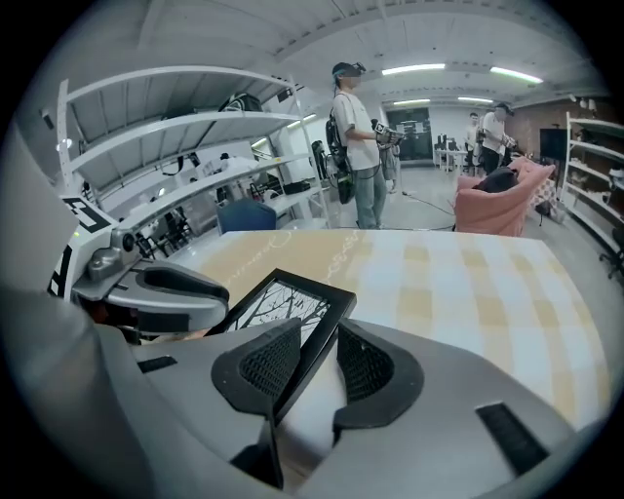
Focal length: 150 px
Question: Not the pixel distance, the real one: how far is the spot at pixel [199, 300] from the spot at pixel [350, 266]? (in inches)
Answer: 6.4

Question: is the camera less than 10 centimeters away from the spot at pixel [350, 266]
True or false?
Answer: false

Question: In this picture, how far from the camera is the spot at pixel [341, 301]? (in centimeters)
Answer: 13.0

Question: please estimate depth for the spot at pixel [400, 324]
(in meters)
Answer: 0.107

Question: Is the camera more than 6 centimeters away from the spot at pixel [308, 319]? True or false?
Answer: true

